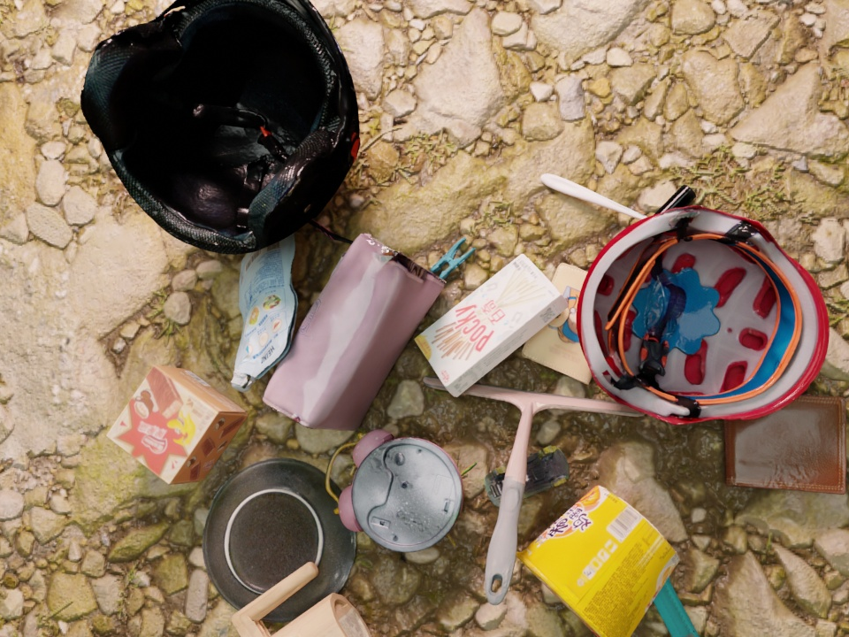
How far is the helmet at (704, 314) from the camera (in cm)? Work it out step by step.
Edge pixels: (576, 314), (828, 314)
True size ≈ 25.3 cm
Apparent size = 828 − 576 = 252 px
Focal length ≈ 810 px
Depth = focal length × true size / apparent size = 810 × 25.3 / 252 = 81.3 cm
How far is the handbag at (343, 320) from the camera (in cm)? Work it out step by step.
Edge pixels: (403, 254), (300, 424)
True size ≈ 20.8 cm
Apparent size = √((403 − 300)² + (424 − 254)²) = 199 px
Depth = focal length × true size / apparent size = 810 × 20.8 / 199 = 84.7 cm
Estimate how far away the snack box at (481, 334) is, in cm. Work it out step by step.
Edge pixels: (433, 370), (547, 277)
True size ≈ 15.9 cm
Apparent size = √((547 − 433)² + (370 − 277)²) = 147 px
Depth = focal length × true size / apparent size = 810 × 15.9 / 147 = 87.6 cm
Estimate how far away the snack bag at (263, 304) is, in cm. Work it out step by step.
Edge pixels: (293, 235), (240, 391)
True size ≈ 17.5 cm
Apparent size = √((293 − 240)² + (391 − 235)²) = 165 px
Depth = focal length × true size / apparent size = 810 × 17.5 / 165 = 85.9 cm
